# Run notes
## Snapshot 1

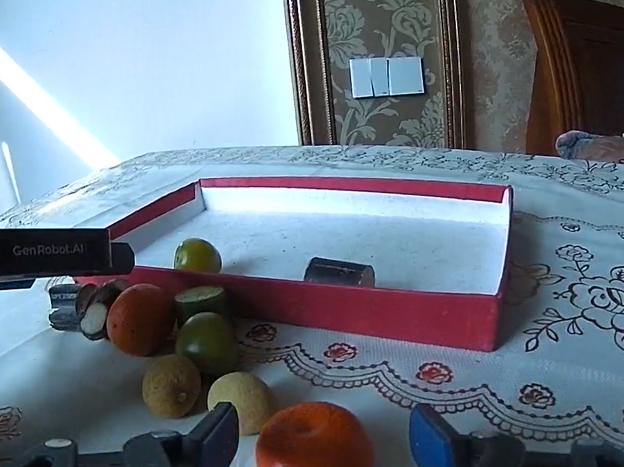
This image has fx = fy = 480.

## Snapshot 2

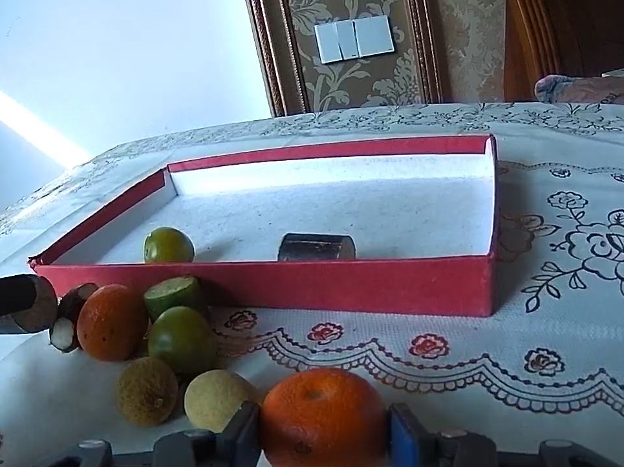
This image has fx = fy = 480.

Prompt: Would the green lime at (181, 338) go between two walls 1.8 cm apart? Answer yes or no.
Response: No.

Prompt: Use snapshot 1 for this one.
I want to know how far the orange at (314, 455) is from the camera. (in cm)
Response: 15.9

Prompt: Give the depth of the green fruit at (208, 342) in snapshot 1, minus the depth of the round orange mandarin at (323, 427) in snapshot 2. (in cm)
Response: 11.2

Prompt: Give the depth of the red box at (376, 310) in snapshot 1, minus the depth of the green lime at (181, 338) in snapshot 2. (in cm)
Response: 3.8

